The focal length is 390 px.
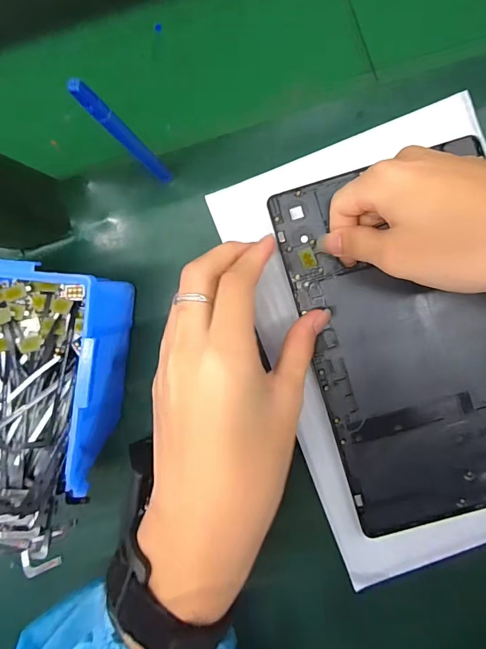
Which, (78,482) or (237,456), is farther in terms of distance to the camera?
(78,482)

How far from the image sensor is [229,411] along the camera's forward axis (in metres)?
0.202

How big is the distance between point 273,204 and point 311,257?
0.157 ft

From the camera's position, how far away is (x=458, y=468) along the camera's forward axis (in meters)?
0.262

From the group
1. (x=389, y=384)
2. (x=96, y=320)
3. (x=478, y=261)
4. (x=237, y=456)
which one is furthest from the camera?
(x=389, y=384)

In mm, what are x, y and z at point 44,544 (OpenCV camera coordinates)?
(-108, 119, 263)

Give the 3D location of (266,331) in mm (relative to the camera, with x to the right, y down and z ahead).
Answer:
(18, 3, 277)

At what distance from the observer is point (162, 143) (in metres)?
0.296

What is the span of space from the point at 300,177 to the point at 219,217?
0.065 metres

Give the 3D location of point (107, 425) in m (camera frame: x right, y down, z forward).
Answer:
(-0.086, 0.062, 0.286)

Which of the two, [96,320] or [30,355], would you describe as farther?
[30,355]

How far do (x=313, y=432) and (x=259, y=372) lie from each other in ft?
0.304

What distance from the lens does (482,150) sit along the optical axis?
0.235 m

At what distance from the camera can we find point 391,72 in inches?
9.93

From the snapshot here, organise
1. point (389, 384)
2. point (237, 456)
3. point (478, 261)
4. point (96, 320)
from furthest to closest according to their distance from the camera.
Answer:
point (389, 384), point (96, 320), point (237, 456), point (478, 261)

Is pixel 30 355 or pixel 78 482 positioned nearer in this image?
pixel 78 482

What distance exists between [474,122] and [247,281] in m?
0.198

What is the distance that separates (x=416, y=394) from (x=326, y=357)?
6.6 centimetres

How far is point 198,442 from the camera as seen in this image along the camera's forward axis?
20.3cm

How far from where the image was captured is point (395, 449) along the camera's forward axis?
0.272m

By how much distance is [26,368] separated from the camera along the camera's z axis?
29.1cm

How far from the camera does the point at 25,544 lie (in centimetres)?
26.8

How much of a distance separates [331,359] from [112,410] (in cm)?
15.2
